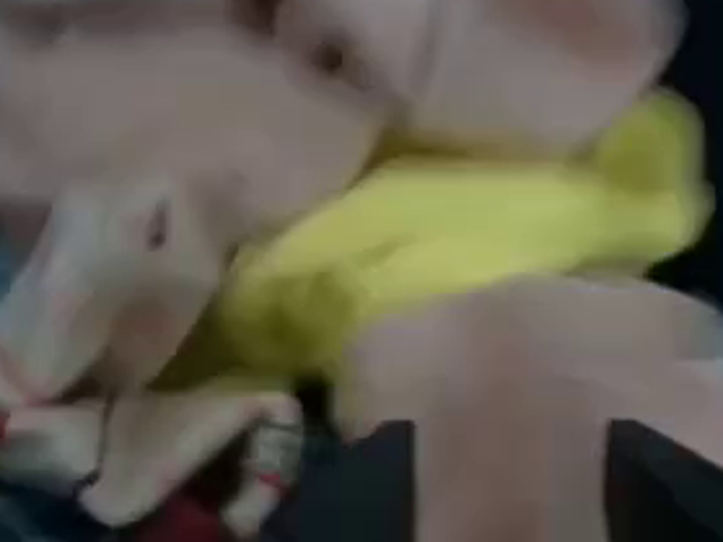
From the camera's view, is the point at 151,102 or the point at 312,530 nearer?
the point at 312,530

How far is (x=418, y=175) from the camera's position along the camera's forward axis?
20.3cm

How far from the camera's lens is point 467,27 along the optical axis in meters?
0.20

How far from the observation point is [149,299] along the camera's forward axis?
0.18 metres

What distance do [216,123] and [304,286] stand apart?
0.04m

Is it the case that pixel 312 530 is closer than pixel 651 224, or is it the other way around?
pixel 312 530

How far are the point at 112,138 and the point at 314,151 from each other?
0.148 feet

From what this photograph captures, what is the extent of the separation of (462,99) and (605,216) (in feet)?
0.16

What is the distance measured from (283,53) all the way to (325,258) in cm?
5.0

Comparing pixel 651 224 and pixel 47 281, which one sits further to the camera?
pixel 651 224

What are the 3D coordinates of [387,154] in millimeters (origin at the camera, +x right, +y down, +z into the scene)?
(7, -28, 209)

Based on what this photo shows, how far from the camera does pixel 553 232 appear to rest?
0.20 m

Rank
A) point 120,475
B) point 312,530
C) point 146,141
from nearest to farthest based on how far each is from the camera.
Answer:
point 312,530 < point 120,475 < point 146,141

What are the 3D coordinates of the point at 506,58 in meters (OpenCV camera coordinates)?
(0.035, -0.051, 0.202)

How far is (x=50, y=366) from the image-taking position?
16.7 centimetres

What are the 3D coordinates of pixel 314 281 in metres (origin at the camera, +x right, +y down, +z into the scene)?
(-0.010, 0.003, 0.190)

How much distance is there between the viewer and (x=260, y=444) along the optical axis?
0.582 feet

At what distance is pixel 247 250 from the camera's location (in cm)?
19.6

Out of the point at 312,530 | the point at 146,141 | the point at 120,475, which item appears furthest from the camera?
the point at 146,141

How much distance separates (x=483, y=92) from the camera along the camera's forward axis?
20.2 centimetres

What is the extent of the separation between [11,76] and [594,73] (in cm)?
13.7

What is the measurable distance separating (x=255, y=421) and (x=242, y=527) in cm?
2.2

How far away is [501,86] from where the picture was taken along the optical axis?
0.20 metres
